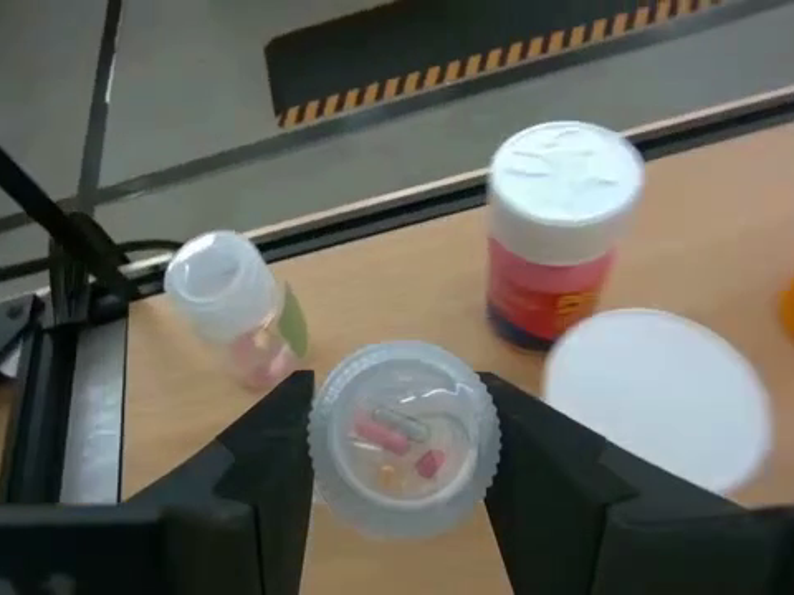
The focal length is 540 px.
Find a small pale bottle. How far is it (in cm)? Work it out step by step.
Position in the image: (229, 296)
Edges: (203, 338), (273, 278)
Apparent size = √((273 − 203)² + (338 − 278)²) = 92 px
Physical size ≈ 3.0 cm
Distance from the camera = focal length × physical size ÷ apparent size = 540 × 3.0 ÷ 92 = 17.6 cm
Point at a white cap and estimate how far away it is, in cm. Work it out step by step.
Position in the image: (566, 164)
Edges: (490, 194), (639, 194)
Apparent size = 639 − 490 = 149 px
Physical size ≈ 3.7 cm
Distance from the camera = focal length × physical size ÷ apparent size = 540 × 3.7 ÷ 149 = 13.4 cm
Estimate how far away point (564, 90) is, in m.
1.403
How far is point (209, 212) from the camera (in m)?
1.392
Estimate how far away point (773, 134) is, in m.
0.247
